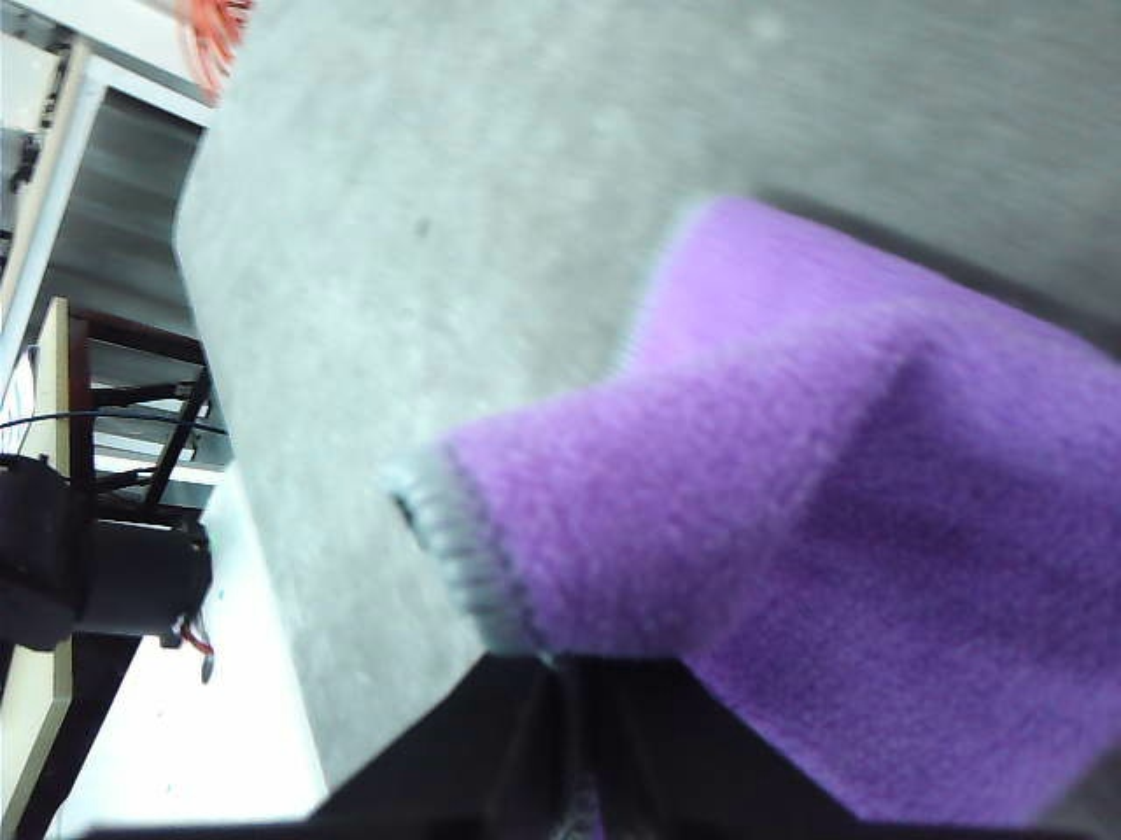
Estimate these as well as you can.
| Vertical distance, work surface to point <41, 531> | 3.3 in |
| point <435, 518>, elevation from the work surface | 4.1 in |
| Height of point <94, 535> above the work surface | 2.3 in |
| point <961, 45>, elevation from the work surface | 0.0 in |
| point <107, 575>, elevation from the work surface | 1.9 in |
